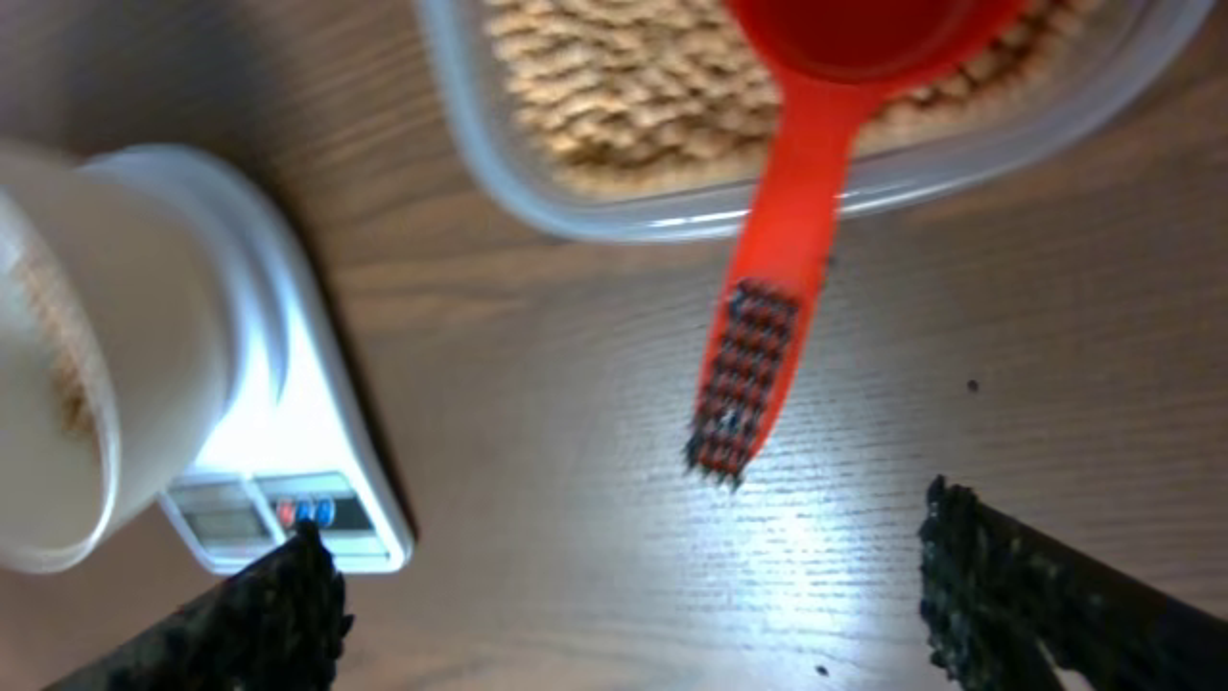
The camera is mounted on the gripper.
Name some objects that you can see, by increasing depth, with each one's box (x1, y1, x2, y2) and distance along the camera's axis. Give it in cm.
1. clear plastic container: [416, 0, 1215, 242], 11.7 cm
2. red plastic scoop: [687, 0, 1023, 480], 14.0 cm
3. white bowl: [0, 144, 242, 572], 20.9 cm
4. white kitchen scale: [84, 146, 413, 574], 29.7 cm

